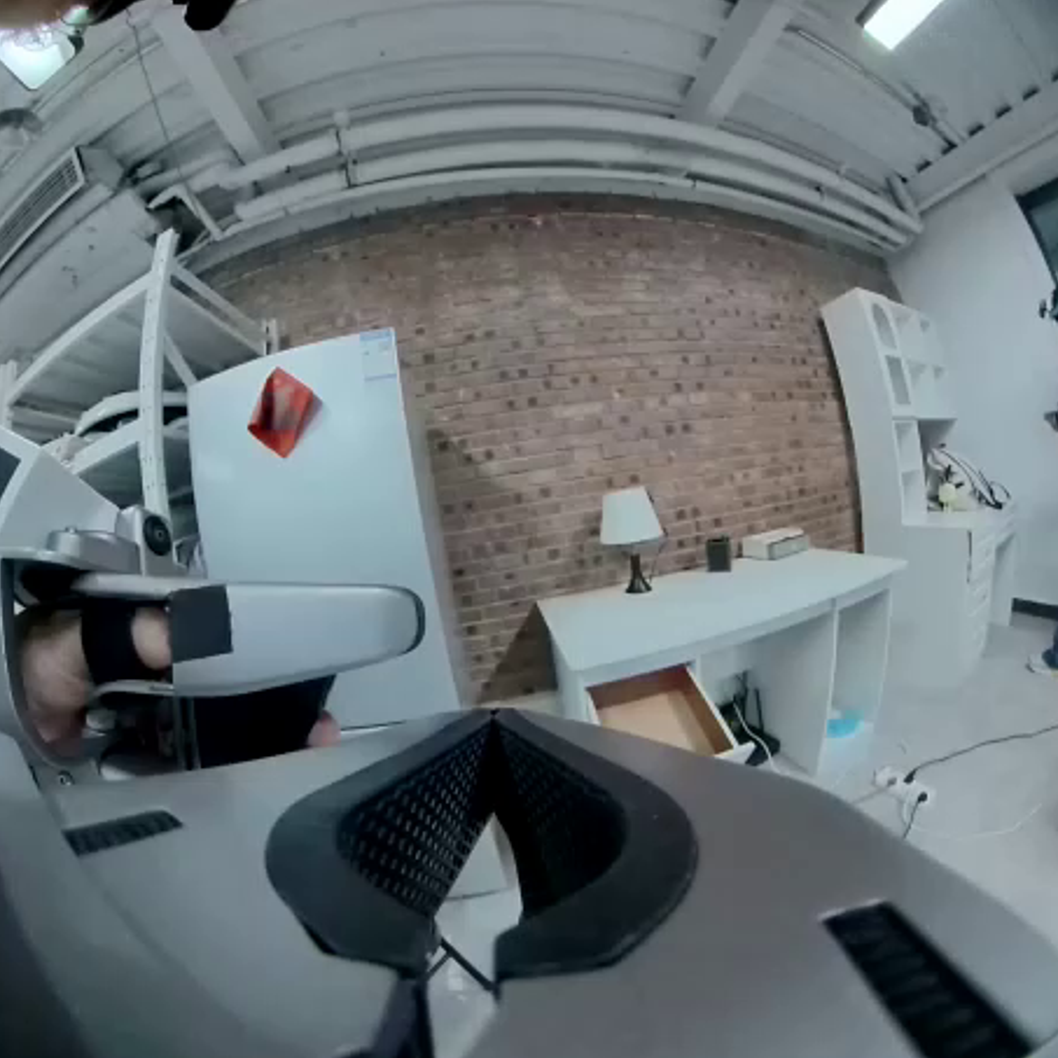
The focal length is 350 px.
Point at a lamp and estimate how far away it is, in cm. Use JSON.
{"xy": [631, 521], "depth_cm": 111.1}
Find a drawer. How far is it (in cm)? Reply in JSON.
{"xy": [662, 704], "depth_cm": 86.2}
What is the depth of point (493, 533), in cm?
130.8
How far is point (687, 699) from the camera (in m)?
0.844
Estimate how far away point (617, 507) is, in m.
1.139
